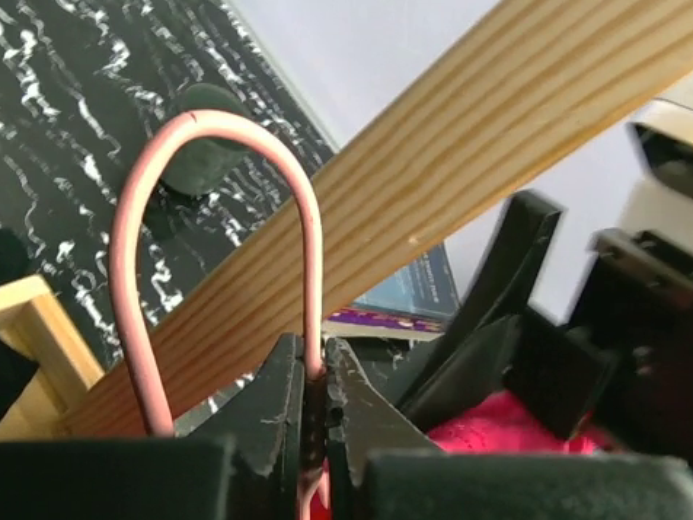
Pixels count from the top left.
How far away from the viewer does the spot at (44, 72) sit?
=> Approximately 56.9 centimetres
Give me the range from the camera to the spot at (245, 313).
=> Approximately 25.7 centimetres
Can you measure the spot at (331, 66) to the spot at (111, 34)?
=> Approximately 35.6 centimetres
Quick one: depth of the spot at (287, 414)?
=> Approximately 9.3 centimetres
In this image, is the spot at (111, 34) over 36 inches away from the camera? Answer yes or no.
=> No
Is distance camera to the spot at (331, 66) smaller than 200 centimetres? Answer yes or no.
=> Yes
